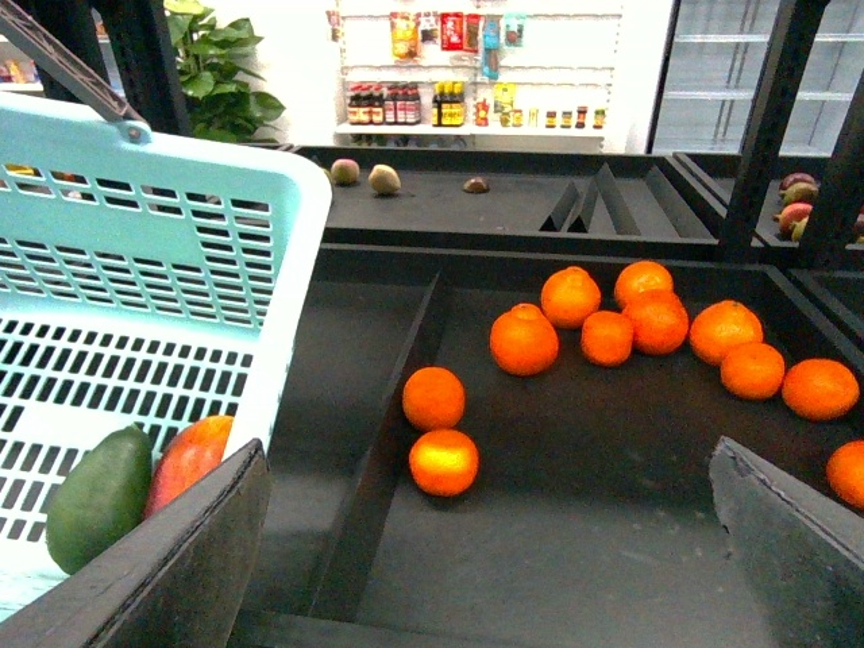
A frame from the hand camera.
Compared with the fingertips, the avocado located at 97,505 sits off to the side by 20cm to the left.
The gripper, to aim squarely at the avocado located at 97,505, must move in the image down.
In the gripper's forward direction, the gap from the tips to the avocado located at 97,505 measures 14cm.
Centering the tool tip on the light blue basket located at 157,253 calls for a sideways translation of 20cm to the left.
Measured from the camera, the light blue basket is 37cm away.
